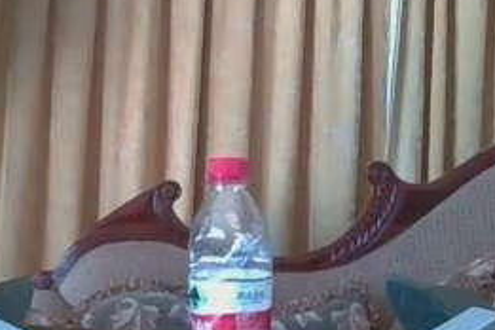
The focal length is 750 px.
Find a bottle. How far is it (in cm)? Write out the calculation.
Position in the image: (230, 262)
Endpoints: (188, 256), (272, 256)
Size in the image = 272 - 188 = 84 px
Actual size ≈ 6.3 cm
Distance = focal length × actual size / size in the image = 750 × 6.3 / 84 = 56.2 cm
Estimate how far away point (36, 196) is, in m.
2.586
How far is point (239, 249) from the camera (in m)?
0.564
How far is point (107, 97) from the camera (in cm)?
258.2
